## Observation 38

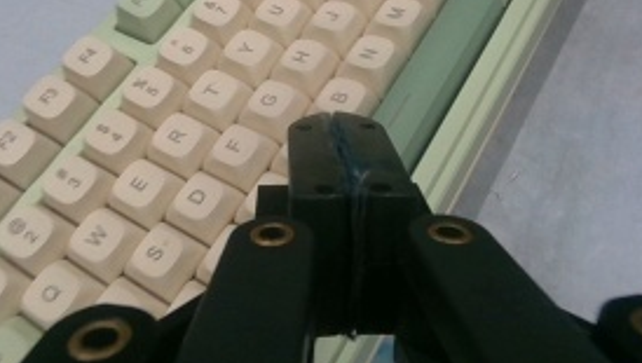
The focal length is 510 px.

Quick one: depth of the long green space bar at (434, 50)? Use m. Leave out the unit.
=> 0.158
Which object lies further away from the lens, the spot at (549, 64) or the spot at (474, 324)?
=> spot at (549, 64)
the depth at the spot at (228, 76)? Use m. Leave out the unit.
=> 0.162
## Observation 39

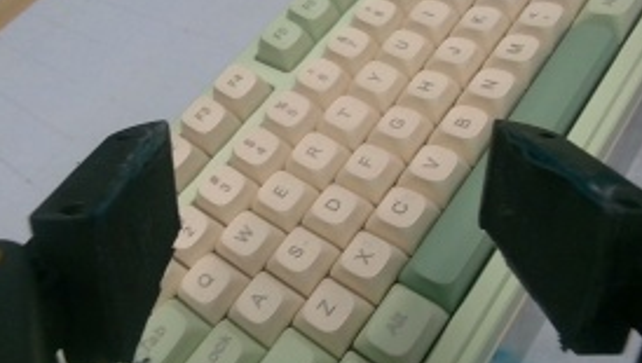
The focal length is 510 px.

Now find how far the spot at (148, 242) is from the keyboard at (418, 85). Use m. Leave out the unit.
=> 0.121
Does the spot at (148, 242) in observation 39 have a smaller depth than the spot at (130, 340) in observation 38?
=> No
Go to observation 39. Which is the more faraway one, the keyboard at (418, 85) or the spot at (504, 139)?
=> keyboard at (418, 85)
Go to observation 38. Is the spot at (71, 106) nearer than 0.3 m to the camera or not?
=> Yes
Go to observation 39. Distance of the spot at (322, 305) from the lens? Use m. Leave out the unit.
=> 0.145
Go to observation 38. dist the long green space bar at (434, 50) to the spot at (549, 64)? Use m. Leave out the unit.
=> 0.052
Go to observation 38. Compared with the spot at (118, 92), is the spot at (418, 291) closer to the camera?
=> Yes
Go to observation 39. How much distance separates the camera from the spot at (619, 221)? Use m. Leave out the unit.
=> 0.075
